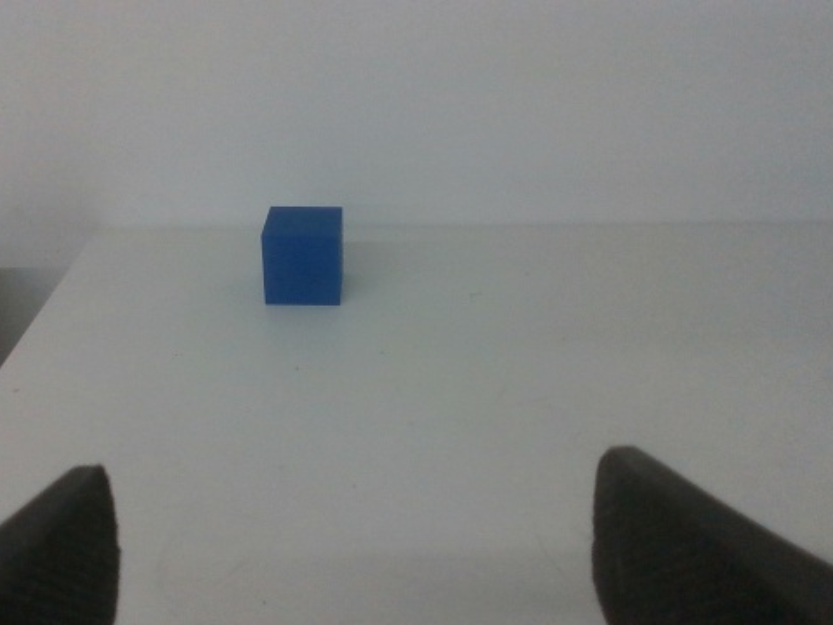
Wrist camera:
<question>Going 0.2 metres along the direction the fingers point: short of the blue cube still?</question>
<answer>yes</answer>
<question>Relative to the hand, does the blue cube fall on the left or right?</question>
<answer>left</answer>
